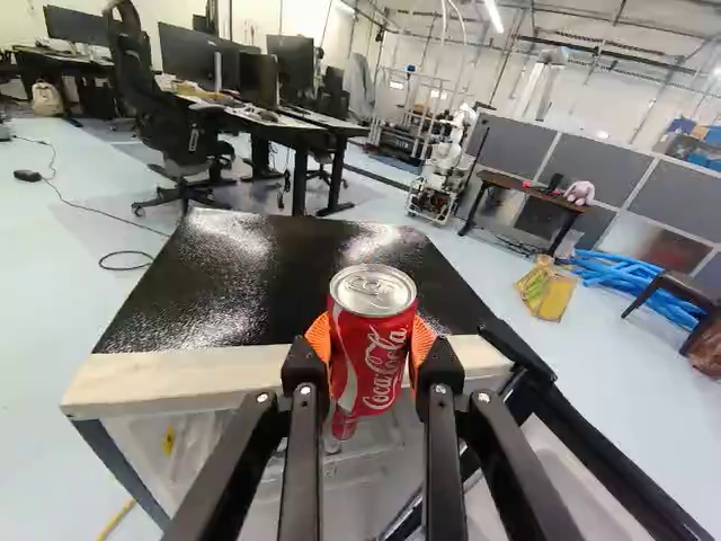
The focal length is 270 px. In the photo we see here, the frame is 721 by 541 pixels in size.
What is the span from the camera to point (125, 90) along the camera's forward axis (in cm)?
155.8

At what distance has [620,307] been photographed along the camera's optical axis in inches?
93.36

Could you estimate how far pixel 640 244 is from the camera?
271.3cm

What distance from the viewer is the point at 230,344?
267 millimetres

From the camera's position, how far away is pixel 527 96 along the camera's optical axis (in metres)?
3.150

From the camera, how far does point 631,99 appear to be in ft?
17.246

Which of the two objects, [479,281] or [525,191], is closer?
[479,281]

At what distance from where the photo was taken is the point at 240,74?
2.201m

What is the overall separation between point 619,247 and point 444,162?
2.071 metres

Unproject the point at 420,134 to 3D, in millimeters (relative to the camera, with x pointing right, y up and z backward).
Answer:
(1028, 3047, -5545)

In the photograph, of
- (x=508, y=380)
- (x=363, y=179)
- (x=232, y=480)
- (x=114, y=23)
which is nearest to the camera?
(x=232, y=480)

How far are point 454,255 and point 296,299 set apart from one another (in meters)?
2.432

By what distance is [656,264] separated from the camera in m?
2.716

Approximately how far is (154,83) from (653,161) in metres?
3.969

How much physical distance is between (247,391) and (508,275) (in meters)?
2.624

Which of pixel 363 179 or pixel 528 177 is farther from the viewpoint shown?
pixel 363 179

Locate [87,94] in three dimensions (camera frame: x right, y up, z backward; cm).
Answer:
(-437.6, 290.4, -394.7)

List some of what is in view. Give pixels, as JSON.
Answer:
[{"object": "red drink can", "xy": [373, 338]}]
